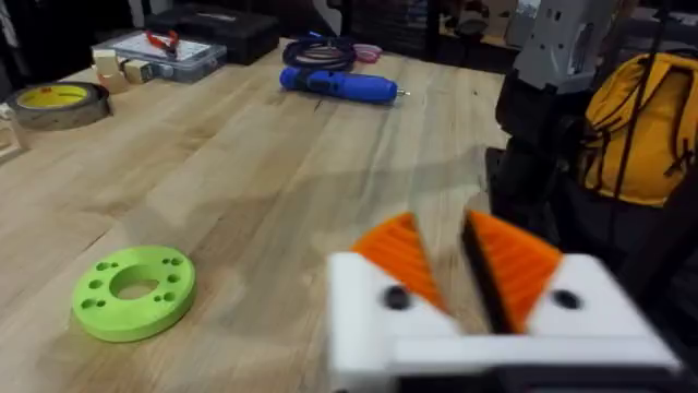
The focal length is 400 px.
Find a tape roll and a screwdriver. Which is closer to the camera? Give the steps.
Tape roll: pixel (59, 105), depth ≈ 55.6 cm
Screwdriver: pixel (372, 88), depth ≈ 66.5 cm
Compare the depths: 55.6 < 66.5
Answer: tape roll
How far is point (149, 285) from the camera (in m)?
0.339
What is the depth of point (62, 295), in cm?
32.5
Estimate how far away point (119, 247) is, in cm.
37.3
